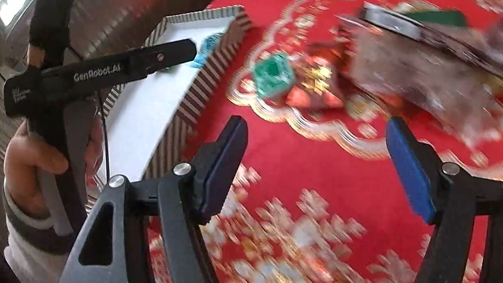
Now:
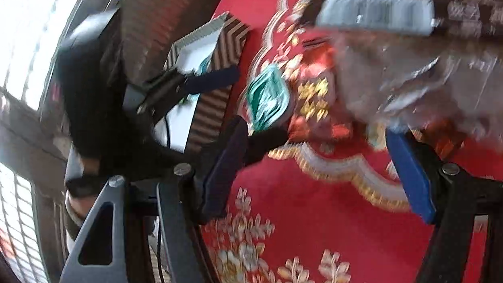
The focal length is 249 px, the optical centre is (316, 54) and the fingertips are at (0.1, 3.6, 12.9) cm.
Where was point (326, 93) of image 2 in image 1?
[329, 79]
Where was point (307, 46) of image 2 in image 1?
[312, 47]
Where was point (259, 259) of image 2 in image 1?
[238, 204]
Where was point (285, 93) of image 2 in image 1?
[292, 74]
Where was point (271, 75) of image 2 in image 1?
[280, 60]
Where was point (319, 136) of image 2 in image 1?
[315, 106]
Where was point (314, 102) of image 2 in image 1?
[316, 84]
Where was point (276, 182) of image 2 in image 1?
[265, 138]
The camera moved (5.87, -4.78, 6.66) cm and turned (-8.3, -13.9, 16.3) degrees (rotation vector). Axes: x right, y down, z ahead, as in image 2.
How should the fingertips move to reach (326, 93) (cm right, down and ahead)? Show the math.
Same point in image 1: (329, 79)
Lens distortion: small
Corrected for the turn = (329, 79) rotated by (8.3, 13.9, -16.3) degrees = (392, 30)
Disparity in x = 392 - 326 = 66 px
Pixels from centre = 392 - 316 = 76 px
Depth = (focal length * move right - pixels from centre * move ahead) / disparity = (249 * 5.87 - 76 * 6.66) / 66 = (1461.63 - 506.16) / 66 = 955.47 / 66 = 14.5 cm
Right of the camera = (x - centre x) * depth / focal length = (326 - 316) * 14.5 / 249 = 0.6 cm
Down from the camera = (y - centre y) * depth / focal length = (93 - 54) * 14.5 / 249 = 2.3 cm
Offset = (right, down, depth) - fingertips = (0.6, 2.3, 14.5) - (0.1, 3.6, 12.9) = (0.5, -1.3, 1.6) cm
Between the fingers? no
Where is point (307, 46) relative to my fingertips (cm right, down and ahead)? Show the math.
Same point in image 1: (312, 47)
Lens distortion: small
Corrected for the turn = (312, 47) rotated by (8.3, 13.9, -16.3) degrees = (366, 3)
Disparity in x = 366 - 307 = 59 px
Pixels from centre = 366 - 316 = 50 px
Depth = (focal length * move right - pixels from centre * move ahead) / disparity = (249 * 5.87 - 50 * 6.66) / 59 = (1461.63 - 333) / 59 = 1128.63 / 59 = 19.1 cm
Right of the camera = (x - centre x) * depth / focal length = (307 - 316) * 19.1 / 249 = -0.7 cm
Down from the camera = (y - centre y) * depth / focal length = (46 - 54) * 19.1 / 249 = -0.6 cm
Offset = (right, down, depth) - fingertips = (-0.7, -0.6, 19.1) - (0.1, 3.6, 12.9) = (-0.8, -4.2, 6.2) cm
Between the fingers? no
